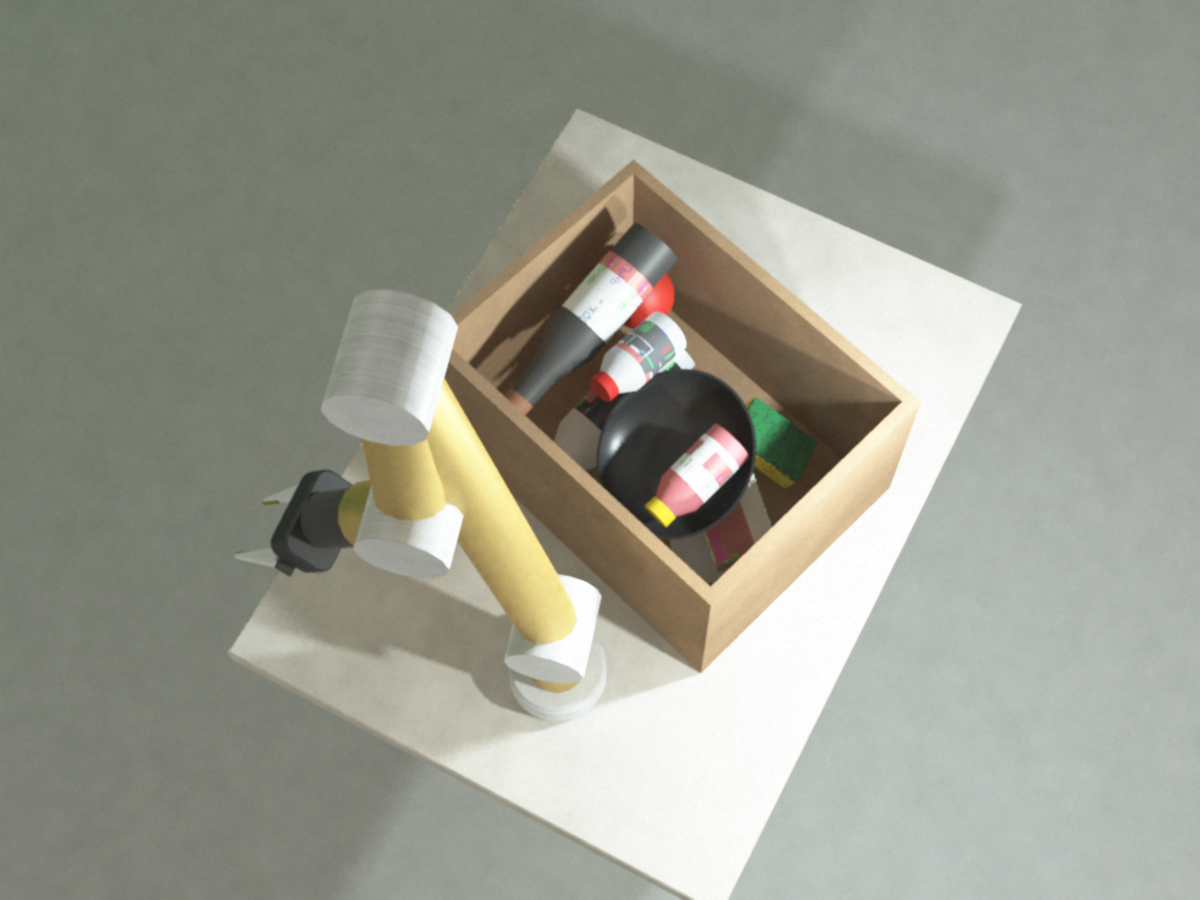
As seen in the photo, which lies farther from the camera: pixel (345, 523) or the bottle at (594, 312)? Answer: bottle at (594, 312)
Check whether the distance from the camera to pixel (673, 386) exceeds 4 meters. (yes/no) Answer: No
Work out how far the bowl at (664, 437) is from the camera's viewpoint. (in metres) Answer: 1.87
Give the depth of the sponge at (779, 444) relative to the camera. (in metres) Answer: 1.92
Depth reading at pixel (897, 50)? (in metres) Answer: 3.24
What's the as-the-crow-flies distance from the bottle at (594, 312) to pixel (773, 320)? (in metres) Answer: 0.19
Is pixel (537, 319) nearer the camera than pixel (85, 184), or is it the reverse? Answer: pixel (537, 319)
